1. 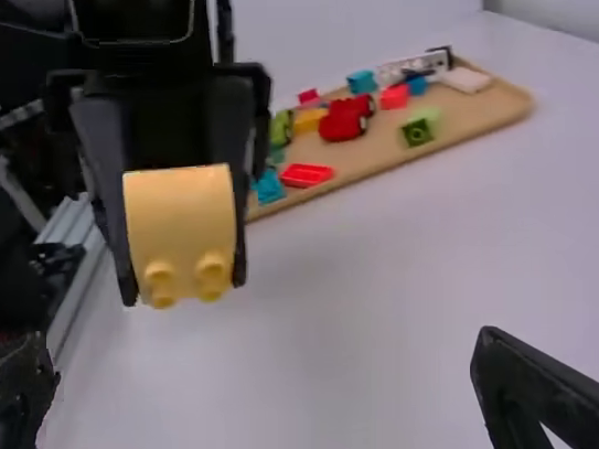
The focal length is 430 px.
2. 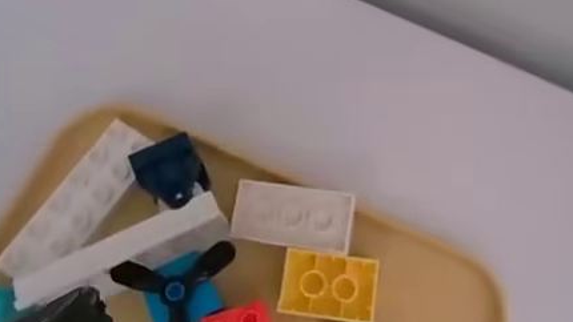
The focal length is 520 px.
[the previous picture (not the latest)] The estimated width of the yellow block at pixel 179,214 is 3.0 centimetres.
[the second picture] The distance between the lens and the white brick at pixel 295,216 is 28.3 centimetres.
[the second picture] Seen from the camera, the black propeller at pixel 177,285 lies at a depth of 25.7 centimetres.
